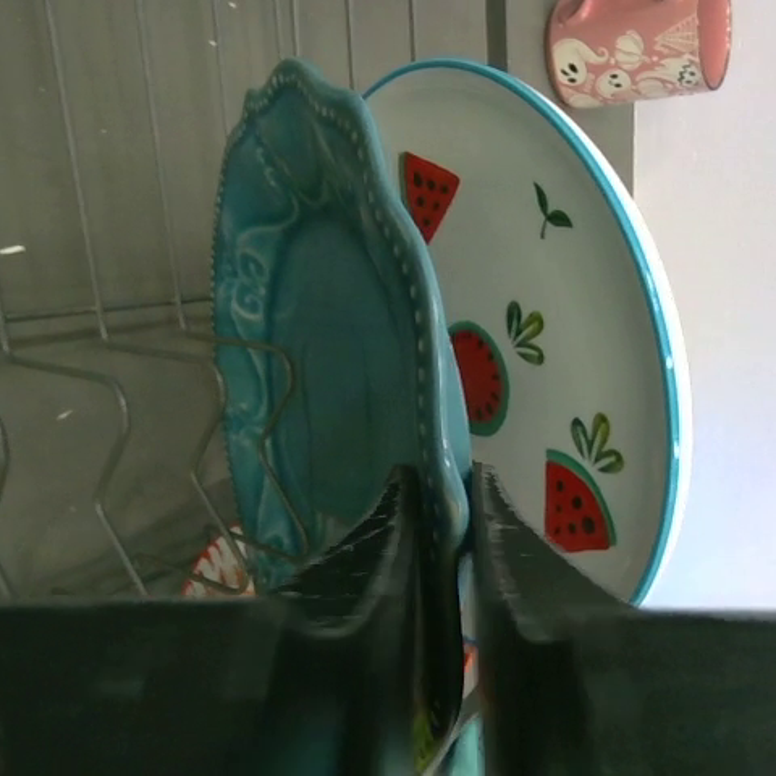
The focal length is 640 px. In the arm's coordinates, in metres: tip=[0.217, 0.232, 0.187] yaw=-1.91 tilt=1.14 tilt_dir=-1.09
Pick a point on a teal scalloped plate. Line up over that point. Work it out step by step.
Teal scalloped plate: pixel (320, 307)
Spot straight below the gripper: (81, 406)
Gap right in the image ≈ 0.012 m
Gap up in the image ≈ 0.039 m
Image right, in the arm's axes = (cos(yaw), sin(yaw)) = (cos(-1.91), sin(-1.91)) = (-0.333, -0.943)
Image up, in the arm's axes = (-sin(yaw), cos(yaw)) = (0.943, -0.333)
Move = gap right × image right + gap up × image up = 0.012 × (-0.333, -0.943) + 0.039 × (0.943, -0.333) = (0.033, -0.024) m
Goal = tip + move = (0.217, 0.232) + (0.033, -0.024) = (0.250, 0.208) m
Length of the move = √(0.033² + (-0.024)²) = 0.041 m
Lined up to begin with (within 0.02 m)? 0.041 ≥ 0.02, so no
